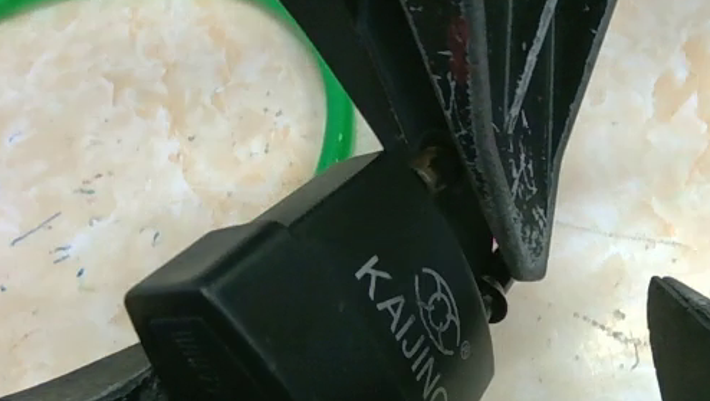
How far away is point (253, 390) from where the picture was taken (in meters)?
0.08

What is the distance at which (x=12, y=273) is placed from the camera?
11.72 inches

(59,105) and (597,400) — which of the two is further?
(59,105)

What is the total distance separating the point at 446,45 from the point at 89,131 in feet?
0.89

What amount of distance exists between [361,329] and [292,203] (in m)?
0.02

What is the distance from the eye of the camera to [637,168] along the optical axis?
23.3cm

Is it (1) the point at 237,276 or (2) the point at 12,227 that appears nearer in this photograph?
(1) the point at 237,276

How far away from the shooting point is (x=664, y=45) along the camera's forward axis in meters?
0.26

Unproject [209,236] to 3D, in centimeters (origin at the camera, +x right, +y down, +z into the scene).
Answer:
(-2.0, 0.5, 9.4)

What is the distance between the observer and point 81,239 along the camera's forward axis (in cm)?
29.7

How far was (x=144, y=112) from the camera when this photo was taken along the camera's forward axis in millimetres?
331

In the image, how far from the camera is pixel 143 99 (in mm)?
337

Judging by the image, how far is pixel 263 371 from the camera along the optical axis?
0.08 metres

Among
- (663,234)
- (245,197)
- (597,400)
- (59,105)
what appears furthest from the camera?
(59,105)

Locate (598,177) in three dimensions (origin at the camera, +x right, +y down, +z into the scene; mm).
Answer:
(97, -9, 236)

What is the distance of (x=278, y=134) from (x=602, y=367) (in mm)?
177

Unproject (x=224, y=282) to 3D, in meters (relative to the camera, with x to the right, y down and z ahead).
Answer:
(-0.016, 0.010, 0.081)

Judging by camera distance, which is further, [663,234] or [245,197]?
[245,197]

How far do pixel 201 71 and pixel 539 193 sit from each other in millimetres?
243

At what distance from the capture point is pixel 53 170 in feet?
1.07

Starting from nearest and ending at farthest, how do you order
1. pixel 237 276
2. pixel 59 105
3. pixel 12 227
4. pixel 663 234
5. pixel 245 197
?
pixel 237 276
pixel 663 234
pixel 245 197
pixel 12 227
pixel 59 105

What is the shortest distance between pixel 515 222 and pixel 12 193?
279 mm

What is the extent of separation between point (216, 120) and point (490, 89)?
21.9 cm
